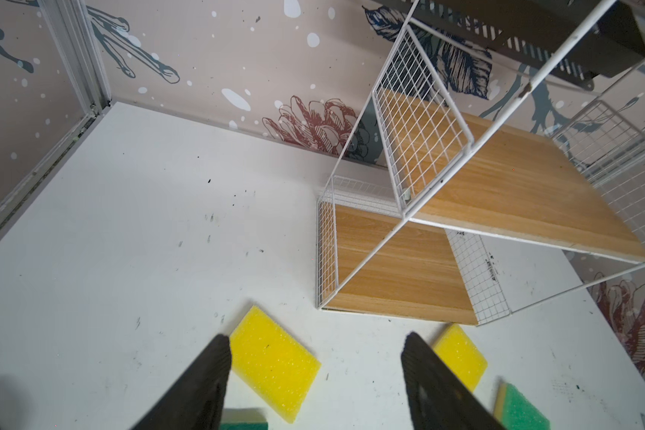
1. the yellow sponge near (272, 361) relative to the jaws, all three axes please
5.0 centimeters left; 22.0 centimeters down; 13.4 centimeters forward
